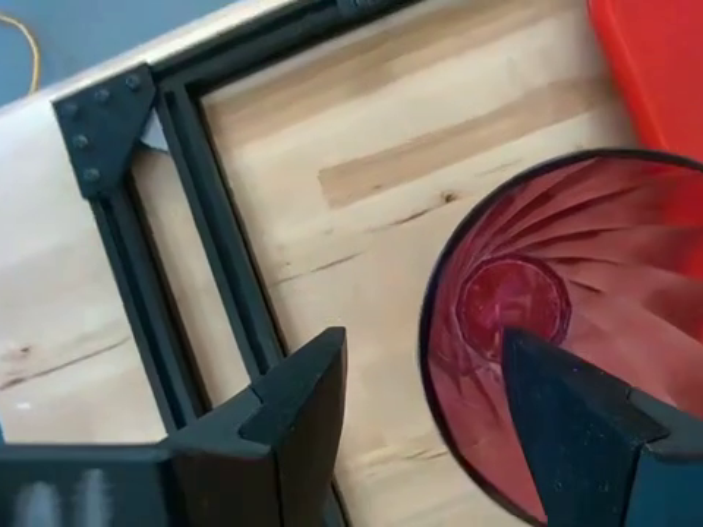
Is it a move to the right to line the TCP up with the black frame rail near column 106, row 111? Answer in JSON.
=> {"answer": false}
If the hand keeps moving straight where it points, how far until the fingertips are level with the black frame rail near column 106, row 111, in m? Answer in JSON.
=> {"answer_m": 0.184}
